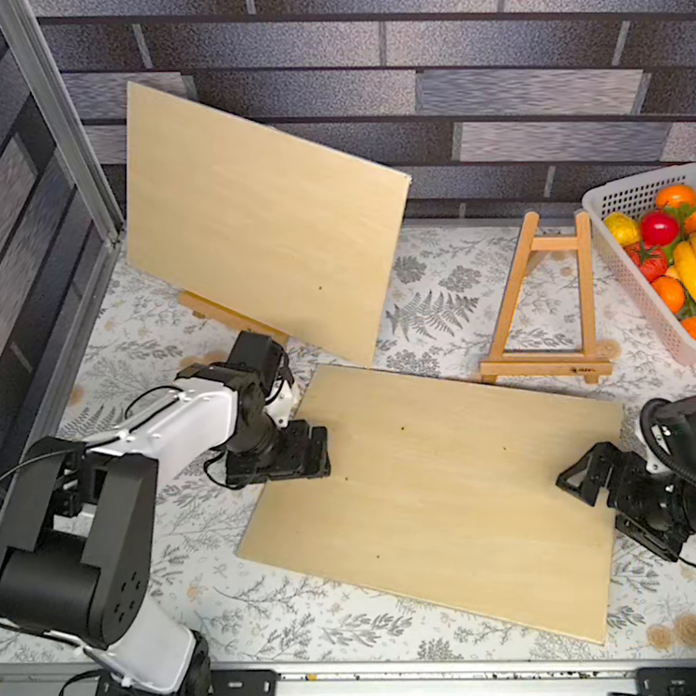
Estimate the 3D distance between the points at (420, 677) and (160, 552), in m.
0.358
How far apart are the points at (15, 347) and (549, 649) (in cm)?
82.4
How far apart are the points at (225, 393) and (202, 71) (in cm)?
59.6
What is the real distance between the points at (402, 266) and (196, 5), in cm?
51.3
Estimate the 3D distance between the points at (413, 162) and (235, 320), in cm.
40.8
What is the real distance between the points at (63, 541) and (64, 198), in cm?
79.6
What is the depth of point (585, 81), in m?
1.063
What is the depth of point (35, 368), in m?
1.033
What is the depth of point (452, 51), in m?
1.026
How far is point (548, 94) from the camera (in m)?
1.080
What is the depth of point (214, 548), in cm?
87.2
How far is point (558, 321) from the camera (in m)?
1.098
